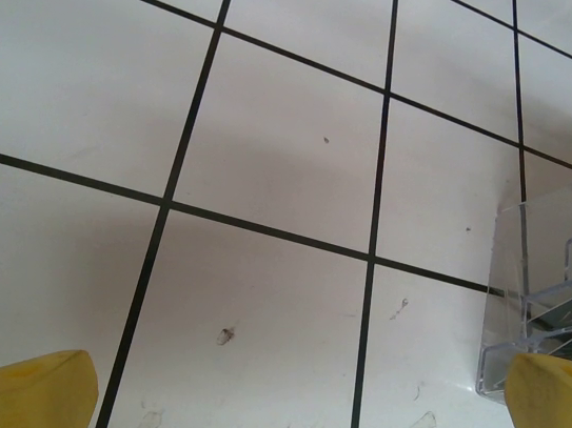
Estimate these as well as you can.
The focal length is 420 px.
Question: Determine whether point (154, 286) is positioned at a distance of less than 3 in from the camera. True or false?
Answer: False

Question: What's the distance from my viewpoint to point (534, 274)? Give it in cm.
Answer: 21.0

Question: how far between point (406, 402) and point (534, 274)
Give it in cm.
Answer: 9.4

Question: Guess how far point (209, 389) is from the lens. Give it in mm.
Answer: 162

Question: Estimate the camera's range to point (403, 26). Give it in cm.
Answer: 26.2

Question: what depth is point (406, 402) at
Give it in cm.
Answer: 18.6

